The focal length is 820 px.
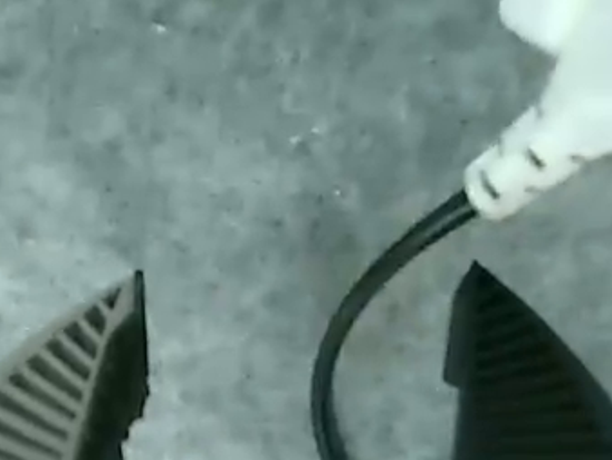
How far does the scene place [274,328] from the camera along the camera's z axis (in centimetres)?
16.0

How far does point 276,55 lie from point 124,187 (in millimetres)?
35

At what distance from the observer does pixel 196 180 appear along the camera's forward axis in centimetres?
14.1

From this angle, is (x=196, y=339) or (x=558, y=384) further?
(x=196, y=339)

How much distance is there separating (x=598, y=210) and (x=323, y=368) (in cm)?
5.6

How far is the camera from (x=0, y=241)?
145mm

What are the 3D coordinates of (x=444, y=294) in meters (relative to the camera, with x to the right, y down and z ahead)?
(0.024, 0.011, 0.149)

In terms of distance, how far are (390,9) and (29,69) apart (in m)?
0.059

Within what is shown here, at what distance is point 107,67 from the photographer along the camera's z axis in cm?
13.1

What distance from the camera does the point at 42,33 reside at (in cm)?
12.7

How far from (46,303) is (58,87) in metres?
0.044

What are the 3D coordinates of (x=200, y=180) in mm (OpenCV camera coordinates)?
(-18, -9, 141)

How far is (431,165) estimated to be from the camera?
14.4 cm

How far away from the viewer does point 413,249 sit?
0.143 meters

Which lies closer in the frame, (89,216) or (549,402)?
(549,402)

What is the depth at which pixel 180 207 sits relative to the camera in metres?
0.144

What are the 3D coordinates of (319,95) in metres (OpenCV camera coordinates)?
(0.002, -0.022, 0.136)

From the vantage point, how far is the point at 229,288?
15.4 centimetres

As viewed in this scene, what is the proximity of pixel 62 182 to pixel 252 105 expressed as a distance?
0.036 meters

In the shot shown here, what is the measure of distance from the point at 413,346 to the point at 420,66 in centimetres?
5.2

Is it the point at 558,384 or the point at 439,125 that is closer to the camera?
the point at 558,384
